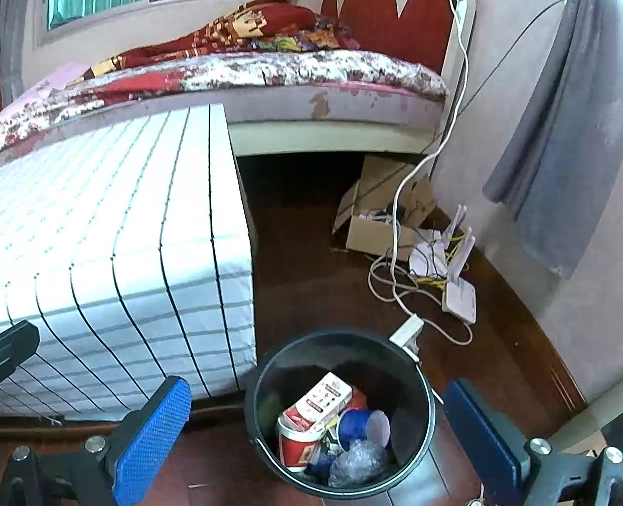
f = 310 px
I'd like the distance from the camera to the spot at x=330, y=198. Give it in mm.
approximately 1158 mm
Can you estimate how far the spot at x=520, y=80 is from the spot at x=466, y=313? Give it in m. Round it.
approximately 0.68 m
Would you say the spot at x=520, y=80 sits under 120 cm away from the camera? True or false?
true
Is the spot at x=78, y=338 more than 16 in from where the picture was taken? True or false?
false
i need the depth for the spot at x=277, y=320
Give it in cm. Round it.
approximately 72 cm
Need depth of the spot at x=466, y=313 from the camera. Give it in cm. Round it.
approximately 75 cm
